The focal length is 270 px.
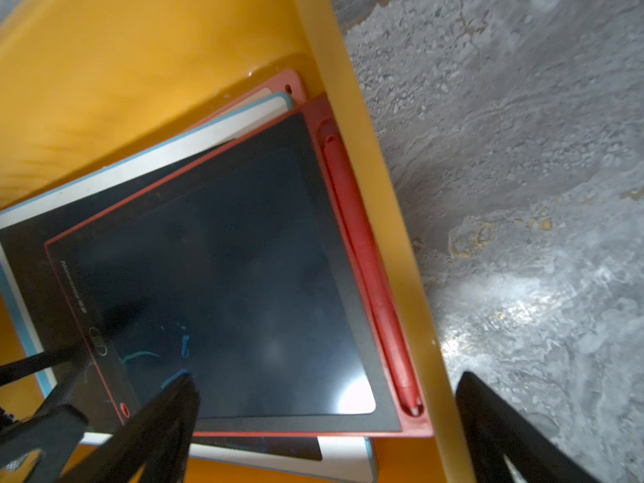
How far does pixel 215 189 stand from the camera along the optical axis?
135mm

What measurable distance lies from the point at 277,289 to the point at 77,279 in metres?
0.17

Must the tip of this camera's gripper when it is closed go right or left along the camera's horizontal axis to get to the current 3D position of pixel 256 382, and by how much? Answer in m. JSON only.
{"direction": "left", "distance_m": 0.038}

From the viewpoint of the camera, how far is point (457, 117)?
0.12 m

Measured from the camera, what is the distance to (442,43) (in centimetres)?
11.7

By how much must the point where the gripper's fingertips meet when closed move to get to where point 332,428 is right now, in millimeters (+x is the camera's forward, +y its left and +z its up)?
(36, -2, -35)

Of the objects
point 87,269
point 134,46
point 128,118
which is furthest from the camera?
point 87,269

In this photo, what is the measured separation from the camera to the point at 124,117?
6.09 inches

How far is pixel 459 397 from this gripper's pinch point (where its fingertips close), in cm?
4.7

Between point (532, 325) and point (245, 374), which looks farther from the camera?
point (245, 374)

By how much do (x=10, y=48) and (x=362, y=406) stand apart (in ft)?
0.63

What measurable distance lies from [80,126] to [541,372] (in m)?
0.27

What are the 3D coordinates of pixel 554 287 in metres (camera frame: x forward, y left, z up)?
(0.121, -0.106, -0.020)

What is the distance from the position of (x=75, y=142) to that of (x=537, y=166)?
24.8cm

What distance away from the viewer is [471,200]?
0.12 metres

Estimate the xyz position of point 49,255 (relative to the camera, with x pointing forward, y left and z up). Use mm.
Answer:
(204, 200, -9)

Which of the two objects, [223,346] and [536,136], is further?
[223,346]

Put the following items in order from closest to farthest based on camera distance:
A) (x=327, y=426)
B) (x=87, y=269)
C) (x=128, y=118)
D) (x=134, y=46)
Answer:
(x=134, y=46)
(x=327, y=426)
(x=128, y=118)
(x=87, y=269)

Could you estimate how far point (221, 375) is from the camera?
15.6cm

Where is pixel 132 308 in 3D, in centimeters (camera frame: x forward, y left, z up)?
(18.1, 12.4, -4.0)

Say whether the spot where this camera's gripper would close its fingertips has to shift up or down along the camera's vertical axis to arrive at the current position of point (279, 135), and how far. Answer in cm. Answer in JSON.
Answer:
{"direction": "up", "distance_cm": 9.2}

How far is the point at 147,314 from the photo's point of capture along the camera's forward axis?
177 mm

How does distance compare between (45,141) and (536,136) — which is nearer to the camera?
(536,136)

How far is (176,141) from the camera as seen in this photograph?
148 mm

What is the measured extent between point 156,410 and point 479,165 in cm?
14.6

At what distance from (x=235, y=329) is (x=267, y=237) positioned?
0.172 feet

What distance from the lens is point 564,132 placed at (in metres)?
0.11
